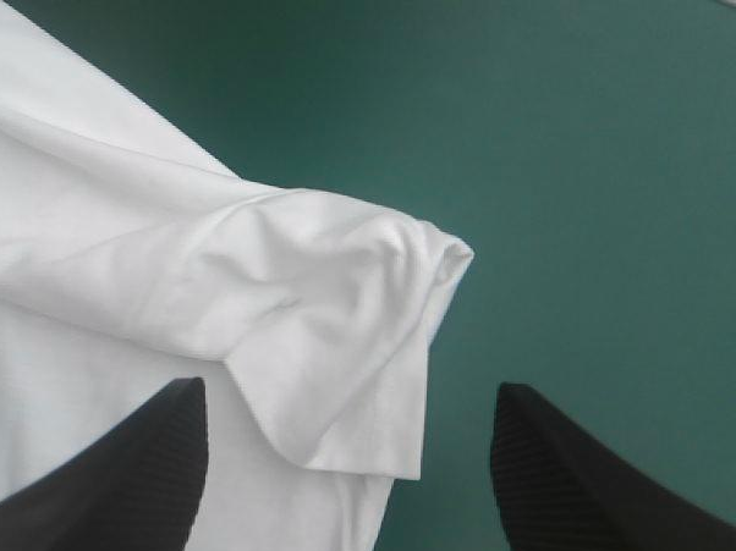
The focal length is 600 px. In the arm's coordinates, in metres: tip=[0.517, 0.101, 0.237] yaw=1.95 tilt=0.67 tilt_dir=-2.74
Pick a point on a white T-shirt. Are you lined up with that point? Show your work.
White T-shirt: at (122, 268)
Where the gripper would land if lowered straight down: (350, 442)
Offset right in the picture ≈ -0.104 m
Offset up in the picture ≈ 0.075 m
Picture right, in the arm's axes = (cos(yaw), sin(yaw)) = (cos(1.95), sin(1.95)) = (-0.370, 0.929)
Picture up, in the arm's axes = (-sin(yaw), cos(yaw)) = (-0.929, -0.370)
Move = offset right × picture right + offset up × picture up = -0.104 × (-0.370, 0.929) + 0.075 × (-0.929, -0.370) = (-0.031, -0.124) m
New position = tip + move = (0.517, 0.101) + (-0.031, -0.124) = (0.486, -0.023) m
Distance to move = √((-0.031)² + (-0.124)²) = 0.128 m
Lined up (within 0.02 m)? 0.128 ≥ 0.02, so no
